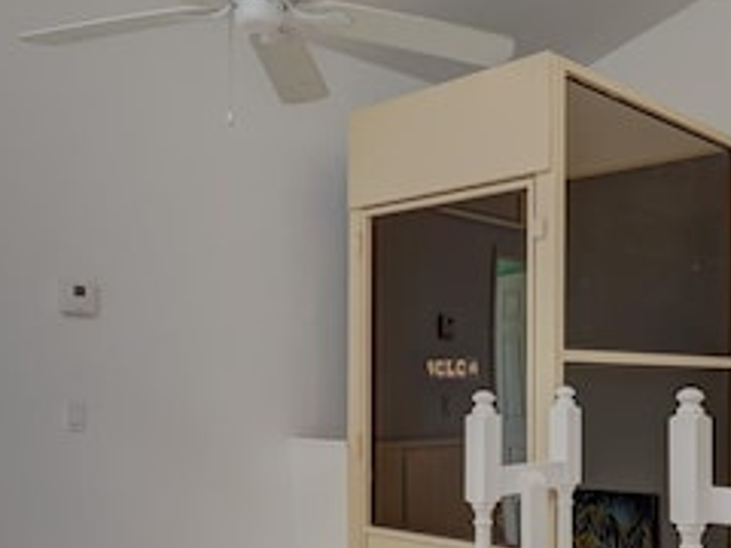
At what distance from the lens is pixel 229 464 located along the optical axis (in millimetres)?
3938

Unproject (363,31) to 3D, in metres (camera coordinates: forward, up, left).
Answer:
(2.07, 0.51, -0.02)

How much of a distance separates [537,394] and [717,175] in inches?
57.5

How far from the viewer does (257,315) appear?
4096mm

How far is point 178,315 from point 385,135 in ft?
3.64

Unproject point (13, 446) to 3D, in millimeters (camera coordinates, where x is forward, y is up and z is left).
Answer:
(3455, -631, 1210)

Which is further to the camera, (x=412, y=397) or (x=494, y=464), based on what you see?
(x=412, y=397)

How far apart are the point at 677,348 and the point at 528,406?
80 cm

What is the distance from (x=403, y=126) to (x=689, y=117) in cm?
128

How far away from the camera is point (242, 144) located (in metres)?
4.12

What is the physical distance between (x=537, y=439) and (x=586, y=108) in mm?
1213

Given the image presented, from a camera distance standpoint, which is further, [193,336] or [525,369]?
[193,336]

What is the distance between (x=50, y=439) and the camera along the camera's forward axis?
3.53 m

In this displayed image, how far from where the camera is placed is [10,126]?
3587 mm

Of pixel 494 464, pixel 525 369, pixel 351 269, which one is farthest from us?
pixel 351 269

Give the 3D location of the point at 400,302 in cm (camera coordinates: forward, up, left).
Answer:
(369, -13, -16)

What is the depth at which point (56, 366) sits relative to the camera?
11.7 feet

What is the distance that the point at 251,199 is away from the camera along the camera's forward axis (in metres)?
4.13

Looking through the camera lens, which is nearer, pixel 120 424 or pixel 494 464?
pixel 494 464

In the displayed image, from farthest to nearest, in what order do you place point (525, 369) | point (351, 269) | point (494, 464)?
point (351, 269)
point (525, 369)
point (494, 464)

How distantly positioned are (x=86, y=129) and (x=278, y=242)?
34.4 inches

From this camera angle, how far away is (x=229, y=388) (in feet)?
13.1

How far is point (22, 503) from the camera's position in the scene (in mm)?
3447
